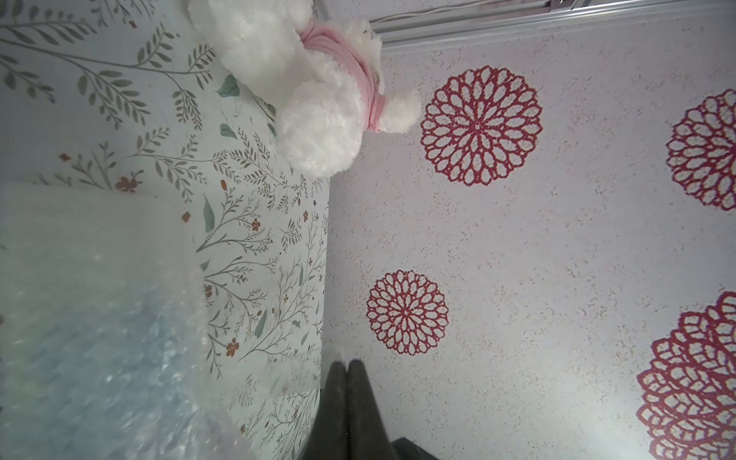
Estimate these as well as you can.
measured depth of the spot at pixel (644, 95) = 41.3 cm.
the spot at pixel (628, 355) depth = 43.3 cm.
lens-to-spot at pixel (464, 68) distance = 49.2 cm.
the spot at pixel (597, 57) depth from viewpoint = 42.7 cm.
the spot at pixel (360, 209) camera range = 57.3 cm.
